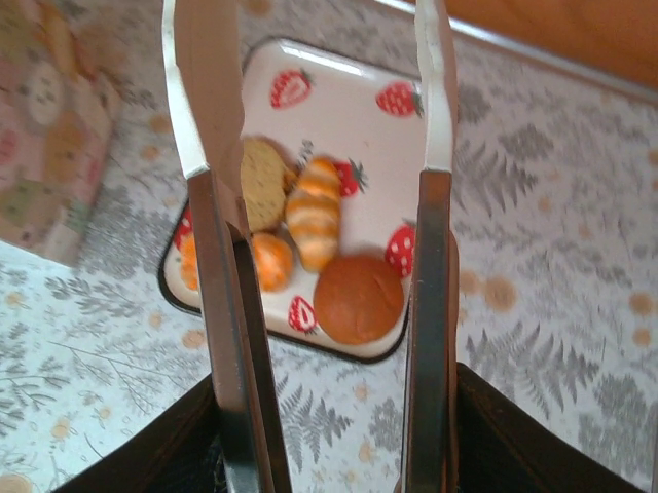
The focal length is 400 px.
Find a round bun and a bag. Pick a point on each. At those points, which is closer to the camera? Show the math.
Round bun: at (359, 298), depth: about 38.5 cm
Bag: at (46, 135), depth: about 34.5 cm
Comparison: 34.5 < 38.5
Closer: bag
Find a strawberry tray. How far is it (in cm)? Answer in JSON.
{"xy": [344, 86], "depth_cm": 50.2}
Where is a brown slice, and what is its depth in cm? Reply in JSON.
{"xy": [265, 184], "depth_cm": 43.6}
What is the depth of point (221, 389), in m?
0.075
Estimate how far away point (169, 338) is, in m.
0.411
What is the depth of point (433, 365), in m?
0.078
